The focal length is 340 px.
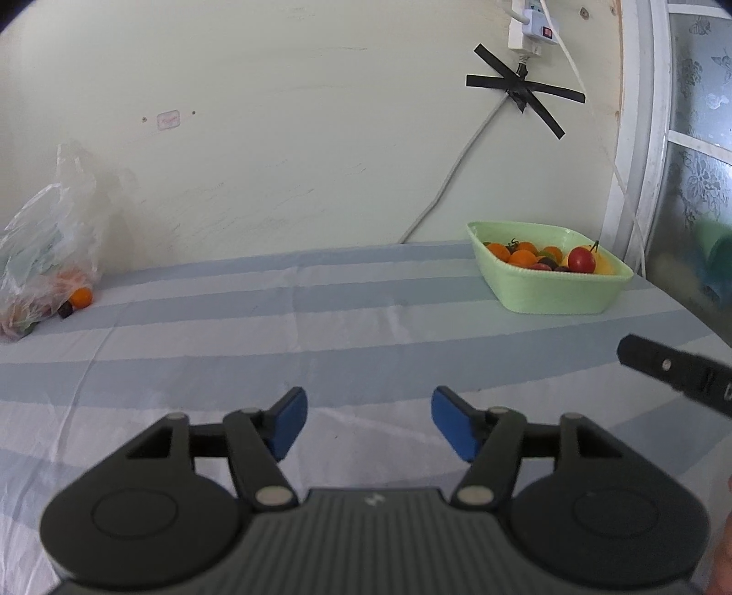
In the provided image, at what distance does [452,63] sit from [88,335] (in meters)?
0.57

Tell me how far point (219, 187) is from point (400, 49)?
0.31 meters

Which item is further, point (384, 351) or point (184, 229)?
point (184, 229)

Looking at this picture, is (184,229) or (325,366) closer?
(325,366)

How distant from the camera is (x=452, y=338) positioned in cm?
28.4

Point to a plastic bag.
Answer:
(46,256)

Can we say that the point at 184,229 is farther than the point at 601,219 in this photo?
No

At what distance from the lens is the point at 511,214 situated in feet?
1.68

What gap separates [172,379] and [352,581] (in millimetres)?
253

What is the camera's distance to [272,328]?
29.9 centimetres

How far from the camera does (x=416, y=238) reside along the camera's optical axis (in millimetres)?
507

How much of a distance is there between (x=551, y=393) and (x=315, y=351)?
0.19m

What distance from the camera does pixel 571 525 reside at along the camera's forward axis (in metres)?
0.04

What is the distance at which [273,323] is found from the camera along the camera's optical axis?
30.4cm

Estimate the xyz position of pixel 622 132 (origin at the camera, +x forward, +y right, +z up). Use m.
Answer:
(0.435, 0.453, 0.335)

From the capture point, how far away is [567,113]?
422mm

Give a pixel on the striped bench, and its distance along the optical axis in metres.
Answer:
(347,320), 0.308 metres

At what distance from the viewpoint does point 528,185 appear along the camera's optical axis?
485mm

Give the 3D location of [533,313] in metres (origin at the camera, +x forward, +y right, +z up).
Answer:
(0.316, 0.158, 0.002)
